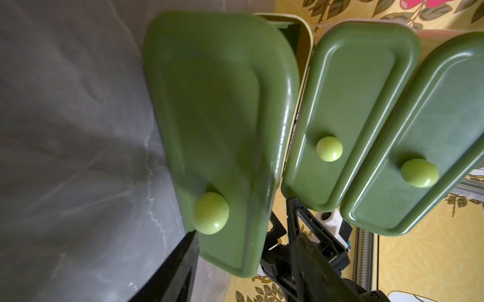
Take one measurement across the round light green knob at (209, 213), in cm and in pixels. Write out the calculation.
True size ≈ 2.1 cm
Edge pixels: (193, 213), (229, 213)
Size in pixels = 229 - 193 = 36 px
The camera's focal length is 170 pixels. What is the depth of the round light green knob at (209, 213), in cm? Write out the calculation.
Depth = focal length * true size / size in pixels = 170 * 2.1 / 36 = 9.9 cm
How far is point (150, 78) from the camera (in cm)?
7.9
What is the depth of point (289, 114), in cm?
6.6
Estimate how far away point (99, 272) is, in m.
0.08
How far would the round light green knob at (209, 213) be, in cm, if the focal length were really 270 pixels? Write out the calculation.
Depth = focal length * true size / size in pixels = 270 * 2.1 / 36 = 15.8 cm
